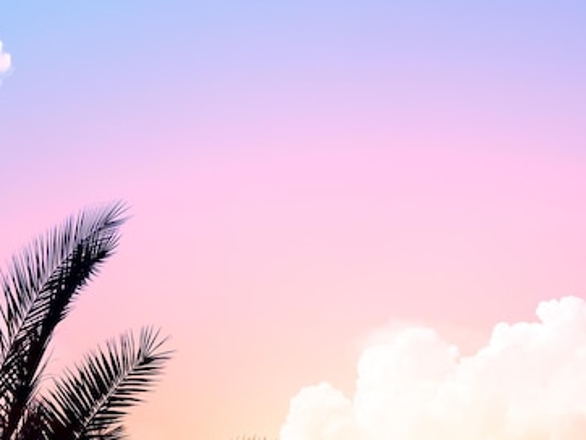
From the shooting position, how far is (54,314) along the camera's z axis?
26.1 feet

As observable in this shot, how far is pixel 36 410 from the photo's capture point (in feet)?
24.6

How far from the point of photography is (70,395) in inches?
298

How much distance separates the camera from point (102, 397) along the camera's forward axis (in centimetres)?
771

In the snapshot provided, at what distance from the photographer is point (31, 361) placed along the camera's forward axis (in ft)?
25.4

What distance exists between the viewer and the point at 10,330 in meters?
7.96

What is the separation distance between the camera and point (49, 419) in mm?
7386
